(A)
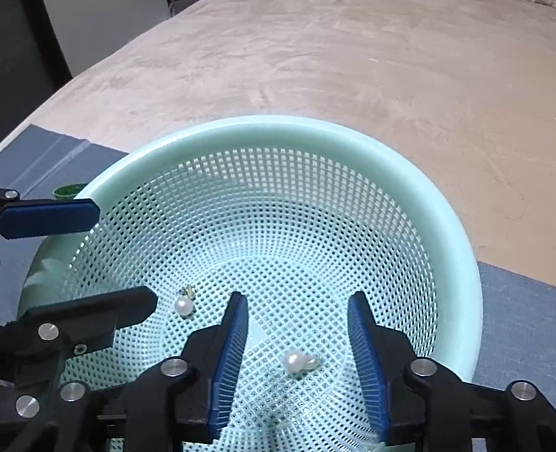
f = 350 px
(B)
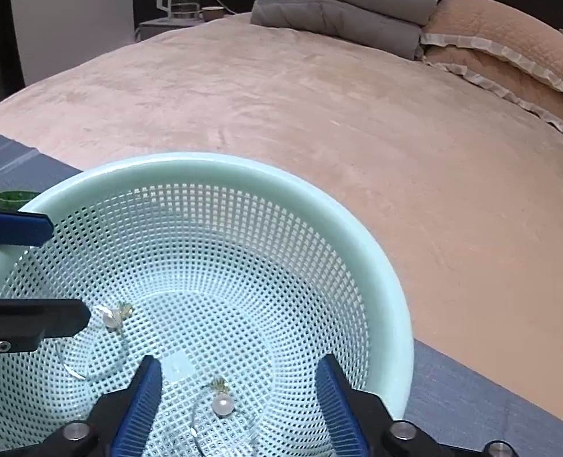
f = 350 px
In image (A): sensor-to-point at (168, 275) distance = 223 mm.
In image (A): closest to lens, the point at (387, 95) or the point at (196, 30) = The point at (387, 95).
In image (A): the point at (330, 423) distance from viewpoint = 153 mm.
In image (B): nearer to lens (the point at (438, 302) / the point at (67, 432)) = The point at (67, 432).
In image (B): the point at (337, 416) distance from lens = 88 mm.
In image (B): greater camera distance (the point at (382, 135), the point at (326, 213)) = The point at (382, 135).
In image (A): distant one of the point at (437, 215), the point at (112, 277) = The point at (112, 277).
